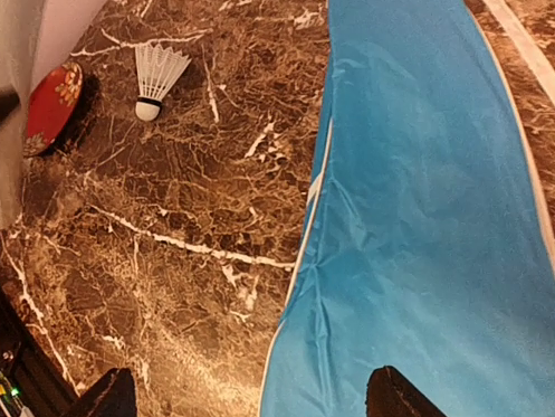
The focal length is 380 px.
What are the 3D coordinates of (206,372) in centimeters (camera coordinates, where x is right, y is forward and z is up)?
(-5.7, 29.2, -13.5)

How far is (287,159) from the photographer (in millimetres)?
323

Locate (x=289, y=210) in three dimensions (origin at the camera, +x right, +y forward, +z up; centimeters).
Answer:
(1.0, 30.8, -0.2)

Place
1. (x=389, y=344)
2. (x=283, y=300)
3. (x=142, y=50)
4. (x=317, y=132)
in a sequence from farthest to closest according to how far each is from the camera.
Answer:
(x=142, y=50), (x=317, y=132), (x=283, y=300), (x=389, y=344)

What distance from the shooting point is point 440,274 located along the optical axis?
239 mm

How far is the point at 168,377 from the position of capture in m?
0.302

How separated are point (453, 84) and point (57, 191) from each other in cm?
45.3

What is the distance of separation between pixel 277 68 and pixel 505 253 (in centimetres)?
26.0

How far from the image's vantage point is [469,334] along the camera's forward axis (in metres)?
0.222

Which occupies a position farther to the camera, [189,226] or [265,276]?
[189,226]

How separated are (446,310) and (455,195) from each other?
0.078m

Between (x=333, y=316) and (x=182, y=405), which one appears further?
(x=182, y=405)

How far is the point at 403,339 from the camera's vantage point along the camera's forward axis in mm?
238

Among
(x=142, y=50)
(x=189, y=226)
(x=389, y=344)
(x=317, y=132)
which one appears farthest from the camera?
(x=142, y=50)

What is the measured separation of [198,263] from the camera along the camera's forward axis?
0.325 metres

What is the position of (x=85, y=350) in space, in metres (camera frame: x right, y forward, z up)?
(-0.196, 0.343, -0.149)

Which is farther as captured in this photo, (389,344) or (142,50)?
(142,50)

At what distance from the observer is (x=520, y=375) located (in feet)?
0.650

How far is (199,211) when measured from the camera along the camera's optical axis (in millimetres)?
340

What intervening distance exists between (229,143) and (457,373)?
26.9 cm

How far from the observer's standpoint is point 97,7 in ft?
1.891

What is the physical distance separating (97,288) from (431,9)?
1.352 ft

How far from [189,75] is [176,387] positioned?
31.8 centimetres
